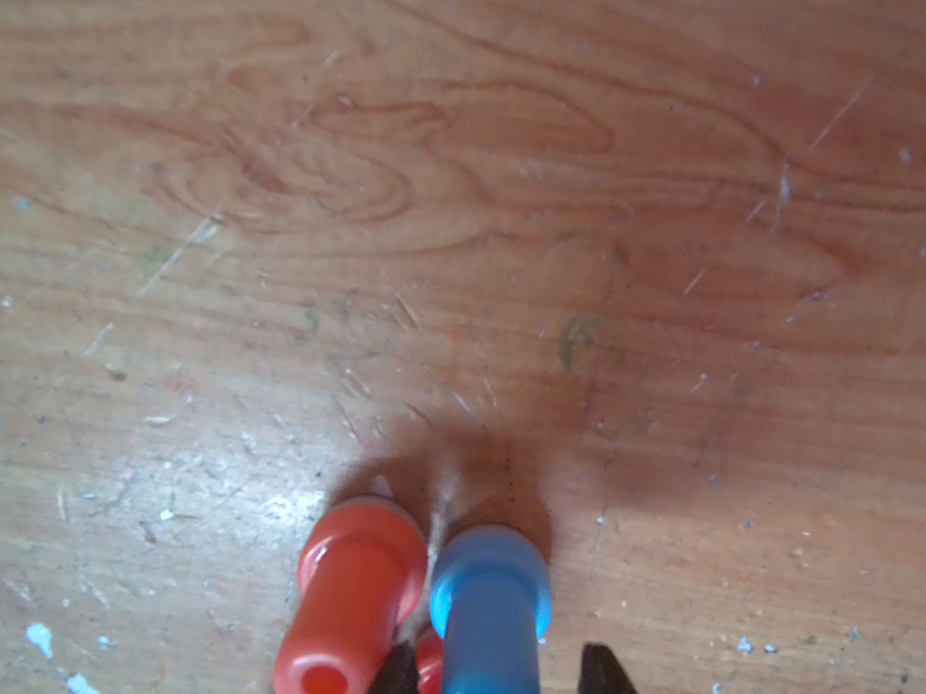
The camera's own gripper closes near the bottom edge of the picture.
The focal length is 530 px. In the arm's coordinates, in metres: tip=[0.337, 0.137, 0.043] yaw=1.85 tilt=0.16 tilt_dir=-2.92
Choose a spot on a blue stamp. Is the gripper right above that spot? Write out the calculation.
Blue stamp: at (486, 636)
Spot straight below the gripper: (505, 680)
Gap right in the picture ≈ -0.003 m
Gap up in the picture ≈ 0.008 m
Picture right, in the arm's axes = (cos(yaw), sin(yaw)) = (cos(1.85), sin(1.85)) = (-0.276, 0.961)
Picture up, in the arm's axes = (-sin(yaw), cos(yaw)) = (-0.961, -0.276)
Move = gap right × picture right + gap up × picture up = -0.003 × (-0.276, 0.961) + 0.008 × (-0.961, -0.276) = (-0.007, -0.005) m
New position = tip + move = (0.337, 0.137) + (-0.007, -0.005) = (0.330, 0.132) m
Distance to move = √((-0.007)² + (-0.005)²) = 0.009 m
Lined up (within 0.02 m)? 0.009 < 0.02, so yes
